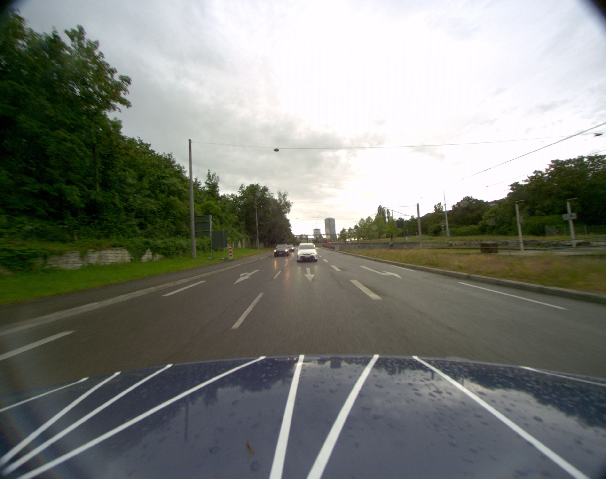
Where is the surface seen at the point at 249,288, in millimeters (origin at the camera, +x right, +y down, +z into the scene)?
(-2061, 1898, 8422)

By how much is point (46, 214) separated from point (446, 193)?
60078 mm

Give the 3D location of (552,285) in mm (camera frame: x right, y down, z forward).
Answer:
(7378, 1364, 6544)

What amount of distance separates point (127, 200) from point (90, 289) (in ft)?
43.2

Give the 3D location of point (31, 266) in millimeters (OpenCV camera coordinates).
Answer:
(-11782, 1160, 9480)

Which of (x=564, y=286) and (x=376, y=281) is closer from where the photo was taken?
(x=564, y=286)

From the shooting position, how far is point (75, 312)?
563 cm

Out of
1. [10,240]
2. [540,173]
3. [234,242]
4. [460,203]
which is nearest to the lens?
[10,240]

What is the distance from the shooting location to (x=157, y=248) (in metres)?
17.8

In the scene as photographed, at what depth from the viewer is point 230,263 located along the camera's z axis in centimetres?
1850

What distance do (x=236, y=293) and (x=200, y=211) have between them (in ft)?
78.0

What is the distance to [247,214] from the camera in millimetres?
56067

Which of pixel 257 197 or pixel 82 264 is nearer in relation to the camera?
pixel 82 264

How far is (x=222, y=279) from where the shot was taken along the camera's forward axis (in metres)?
11.1

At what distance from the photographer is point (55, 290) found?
758cm

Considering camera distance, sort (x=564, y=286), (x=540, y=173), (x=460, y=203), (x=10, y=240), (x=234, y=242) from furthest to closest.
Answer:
(x=460, y=203) > (x=540, y=173) > (x=234, y=242) > (x=10, y=240) > (x=564, y=286)

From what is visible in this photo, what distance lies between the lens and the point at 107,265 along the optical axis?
13353 mm

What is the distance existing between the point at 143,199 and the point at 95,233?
25.4 feet

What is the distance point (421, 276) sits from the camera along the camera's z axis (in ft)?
33.1

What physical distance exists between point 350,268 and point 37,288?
1378 cm

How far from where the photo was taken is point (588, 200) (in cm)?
4009

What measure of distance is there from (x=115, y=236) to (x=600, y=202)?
7170 centimetres

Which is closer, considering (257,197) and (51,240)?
(51,240)
